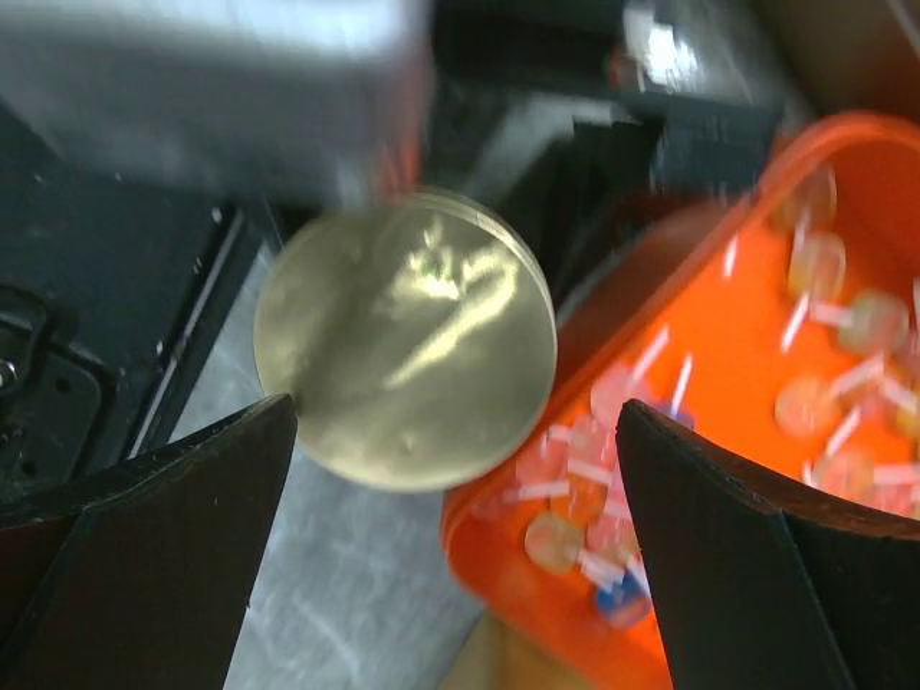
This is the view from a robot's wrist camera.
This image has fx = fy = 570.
Q: In the left-right direction, how far is the orange tray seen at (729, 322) from the fingers?
A: 10.4 centimeters right or so.
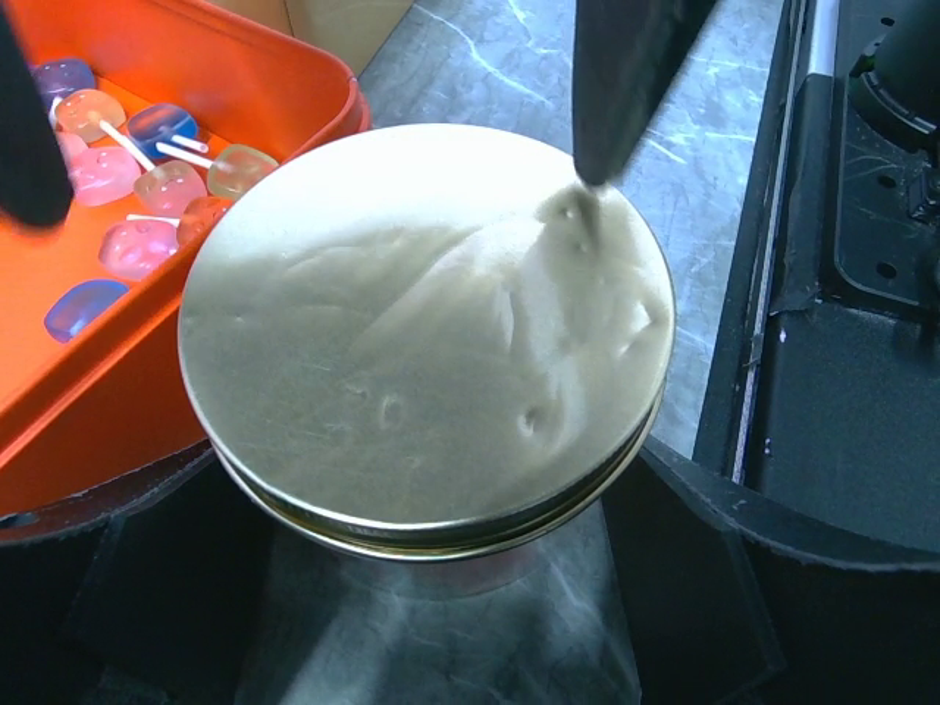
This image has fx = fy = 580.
Q: In the left-right direction, how far is the orange tray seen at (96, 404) from the fingers?
A: 6.2 centimeters left or so.
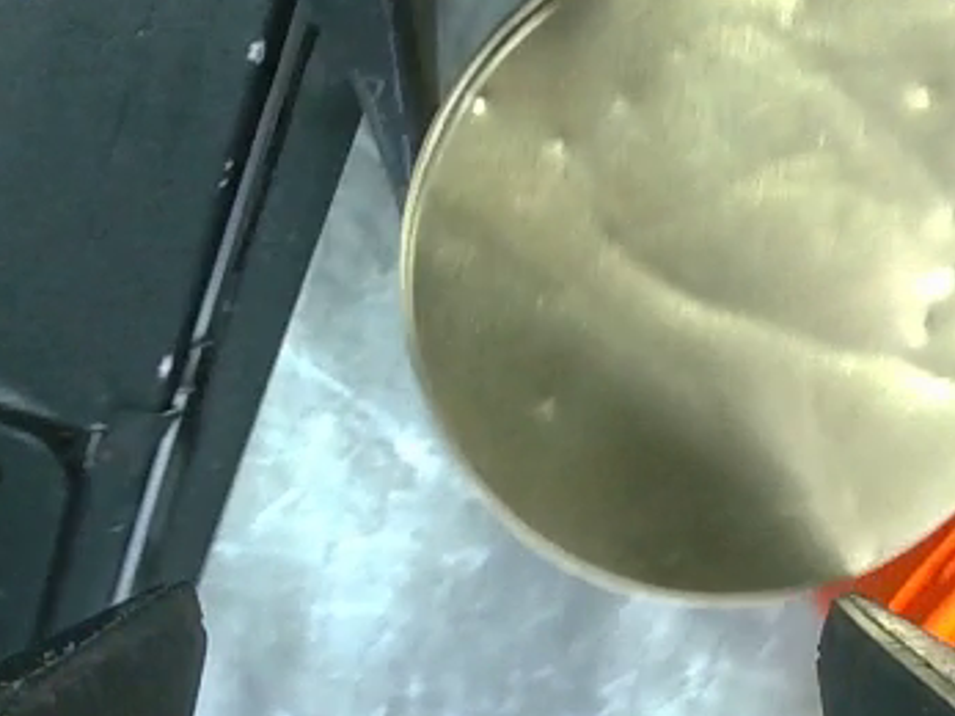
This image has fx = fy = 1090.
Q: In the left-right direction, how far is the gold lid from the fingers?
A: 2.9 centimeters right or so.
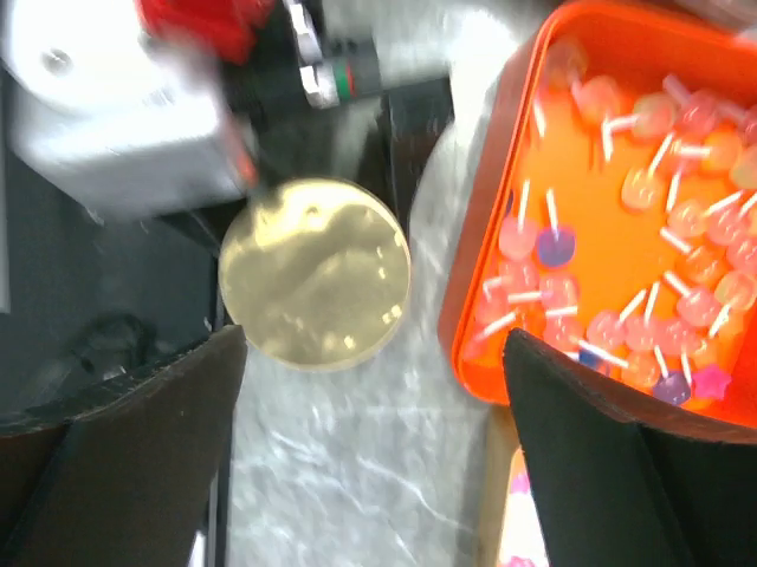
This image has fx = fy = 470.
Q: In the left-right direction, how far is the orange tray seen at (634, 44) from the fingers?
A: 12.6 centimeters right or so.
